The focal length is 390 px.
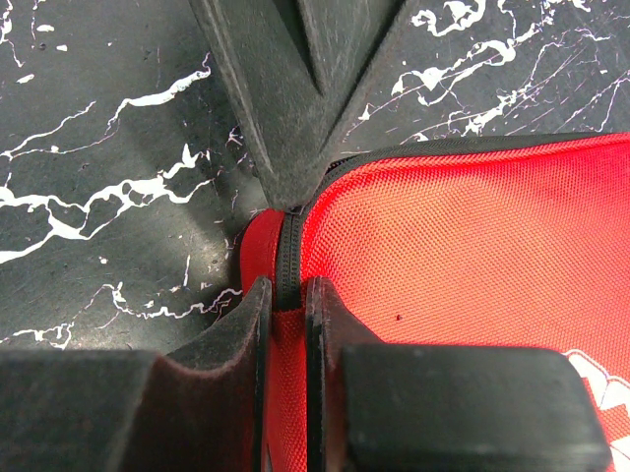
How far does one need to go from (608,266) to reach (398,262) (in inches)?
4.44

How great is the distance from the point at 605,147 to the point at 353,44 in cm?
16.5

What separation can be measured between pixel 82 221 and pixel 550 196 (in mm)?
228

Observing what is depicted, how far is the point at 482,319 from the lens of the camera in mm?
166

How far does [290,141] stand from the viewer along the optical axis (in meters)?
0.107

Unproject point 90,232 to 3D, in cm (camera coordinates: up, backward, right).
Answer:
(0.4, -19.6, -11.5)

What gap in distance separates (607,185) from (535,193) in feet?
0.156

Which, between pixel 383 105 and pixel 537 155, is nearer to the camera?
pixel 537 155

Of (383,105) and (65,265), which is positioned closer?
(65,265)

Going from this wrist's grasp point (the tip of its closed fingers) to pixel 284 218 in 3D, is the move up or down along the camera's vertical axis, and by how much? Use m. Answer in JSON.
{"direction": "up", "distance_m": 0.024}

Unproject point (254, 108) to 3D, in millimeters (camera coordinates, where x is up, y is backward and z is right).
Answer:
(35, -102, -16)

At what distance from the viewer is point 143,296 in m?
0.202

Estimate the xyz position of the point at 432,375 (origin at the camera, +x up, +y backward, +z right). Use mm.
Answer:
(-11, -33, 10)

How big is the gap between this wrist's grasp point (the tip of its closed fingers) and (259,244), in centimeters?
2.6

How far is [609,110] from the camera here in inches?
13.05

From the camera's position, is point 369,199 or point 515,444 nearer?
point 515,444

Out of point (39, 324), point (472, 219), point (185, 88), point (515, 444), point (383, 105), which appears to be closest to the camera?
point (515, 444)

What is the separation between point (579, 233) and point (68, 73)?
0.875 ft

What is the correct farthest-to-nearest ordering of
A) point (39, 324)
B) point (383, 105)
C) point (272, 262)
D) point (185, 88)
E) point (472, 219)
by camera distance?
point (383, 105) > point (185, 88) > point (39, 324) > point (472, 219) > point (272, 262)

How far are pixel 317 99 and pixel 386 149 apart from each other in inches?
2.13

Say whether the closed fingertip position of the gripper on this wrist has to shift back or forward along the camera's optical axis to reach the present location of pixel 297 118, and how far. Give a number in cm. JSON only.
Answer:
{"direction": "back", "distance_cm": 4.5}

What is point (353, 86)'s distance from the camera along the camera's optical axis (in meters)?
0.102

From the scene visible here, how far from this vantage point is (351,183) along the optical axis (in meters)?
0.146

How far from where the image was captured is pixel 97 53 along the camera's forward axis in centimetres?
20.3

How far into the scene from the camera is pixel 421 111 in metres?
0.267

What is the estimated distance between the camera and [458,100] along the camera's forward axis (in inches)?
10.95

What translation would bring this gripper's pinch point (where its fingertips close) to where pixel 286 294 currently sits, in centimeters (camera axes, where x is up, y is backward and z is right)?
(-0.3, 1.2, -0.2)
